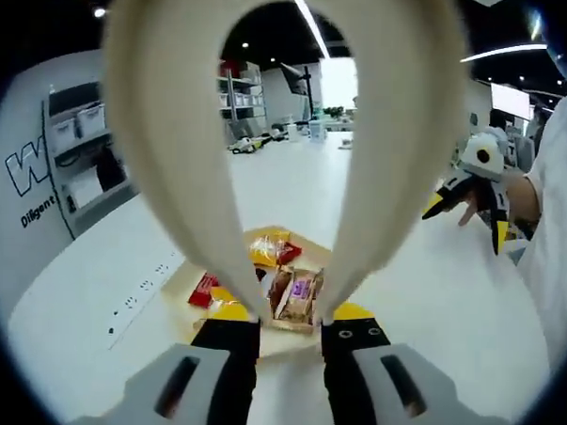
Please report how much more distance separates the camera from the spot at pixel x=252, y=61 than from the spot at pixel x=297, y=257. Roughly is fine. about 3.51 m
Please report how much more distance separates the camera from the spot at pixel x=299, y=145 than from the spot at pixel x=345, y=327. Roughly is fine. about 1.05 m
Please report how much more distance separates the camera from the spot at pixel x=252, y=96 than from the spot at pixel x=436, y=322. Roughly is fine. about 3.58 m
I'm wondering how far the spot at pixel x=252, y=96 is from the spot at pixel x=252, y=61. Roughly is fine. about 1.17 m
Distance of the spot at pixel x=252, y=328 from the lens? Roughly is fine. about 0.08 m
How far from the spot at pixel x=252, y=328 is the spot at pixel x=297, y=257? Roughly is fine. about 0.18 m
